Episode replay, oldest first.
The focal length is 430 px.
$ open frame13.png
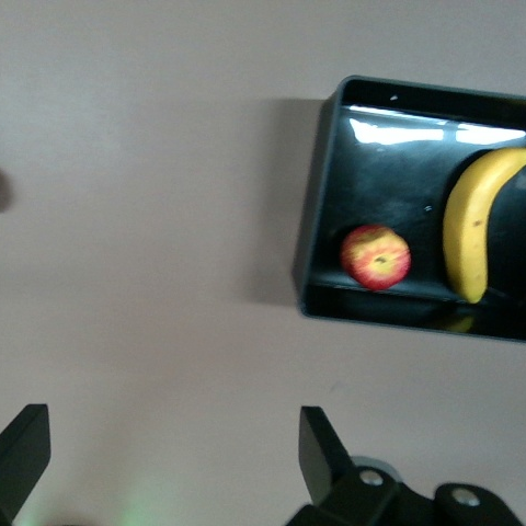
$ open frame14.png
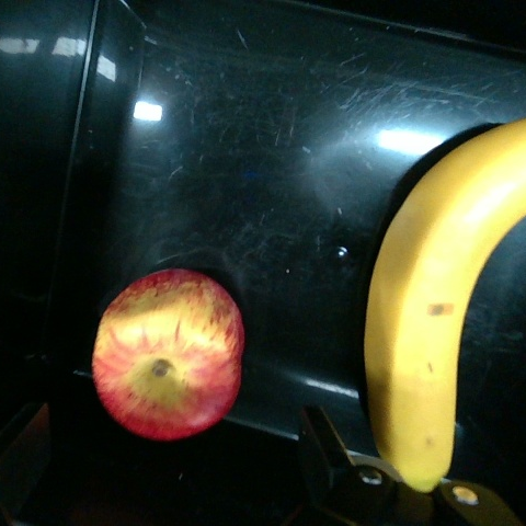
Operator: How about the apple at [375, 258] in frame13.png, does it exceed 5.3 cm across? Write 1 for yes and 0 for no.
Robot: 1
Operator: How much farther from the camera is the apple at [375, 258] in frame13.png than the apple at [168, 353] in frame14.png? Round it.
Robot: 29 cm
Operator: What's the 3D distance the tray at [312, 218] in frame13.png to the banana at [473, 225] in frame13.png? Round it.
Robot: 20 cm
